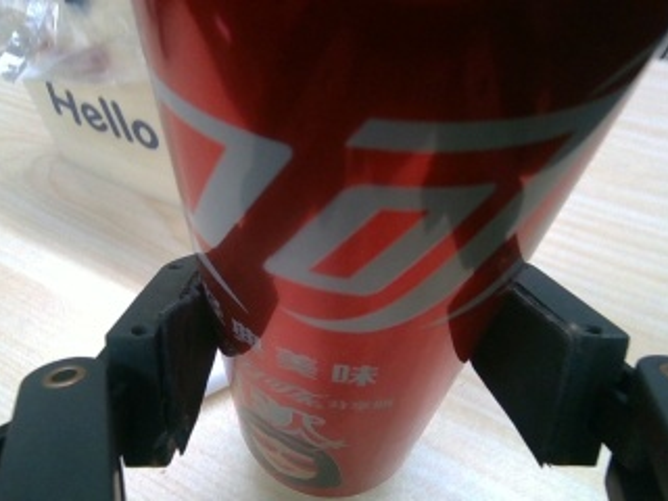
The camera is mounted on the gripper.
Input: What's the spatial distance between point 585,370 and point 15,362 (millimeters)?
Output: Estimated: 198 mm.
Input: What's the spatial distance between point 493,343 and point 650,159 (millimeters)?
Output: Estimated: 277 mm.
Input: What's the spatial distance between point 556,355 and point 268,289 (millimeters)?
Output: Estimated: 46 mm.
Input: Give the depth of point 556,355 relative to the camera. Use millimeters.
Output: Point 556,355 sits about 73 mm away.
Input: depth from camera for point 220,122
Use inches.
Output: 1.8 in, roughly.
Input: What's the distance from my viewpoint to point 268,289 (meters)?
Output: Roughly 0.062 m.
